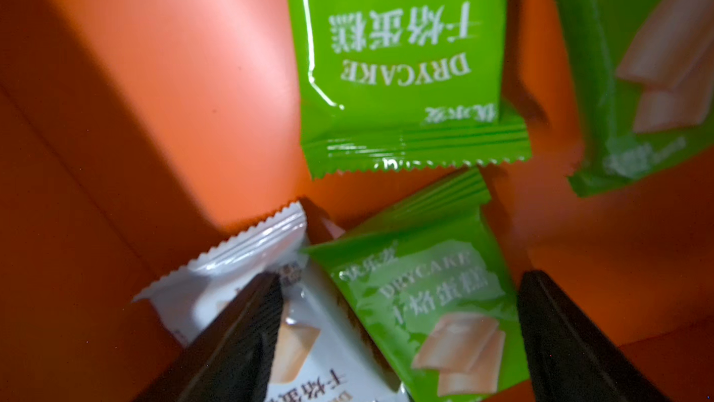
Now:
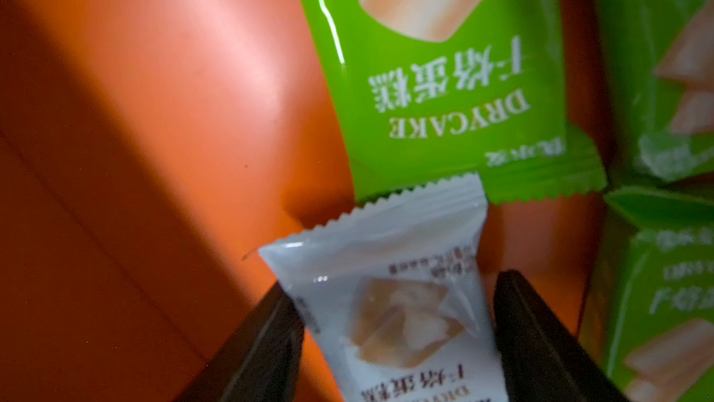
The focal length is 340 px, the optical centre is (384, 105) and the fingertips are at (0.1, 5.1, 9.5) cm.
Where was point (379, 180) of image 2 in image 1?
[326, 120]
